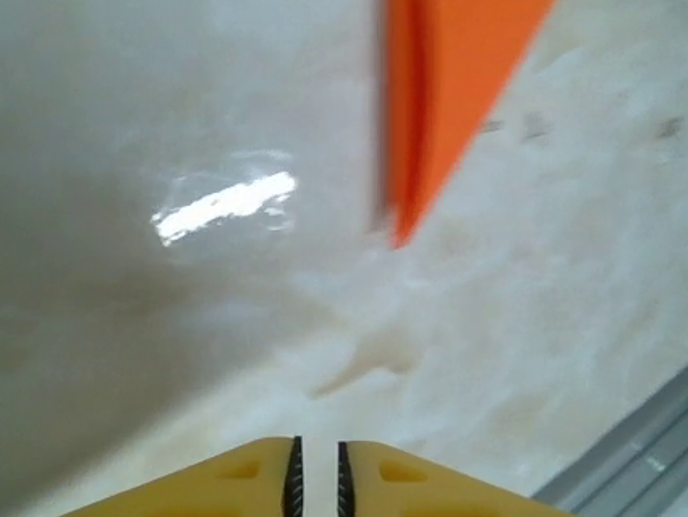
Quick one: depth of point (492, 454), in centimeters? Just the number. 17.7
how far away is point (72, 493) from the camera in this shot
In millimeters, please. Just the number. 96
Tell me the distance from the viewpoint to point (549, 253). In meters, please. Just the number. 0.159
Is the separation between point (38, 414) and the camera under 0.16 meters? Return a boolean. True
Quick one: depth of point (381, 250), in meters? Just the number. 0.120
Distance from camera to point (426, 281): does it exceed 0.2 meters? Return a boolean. False
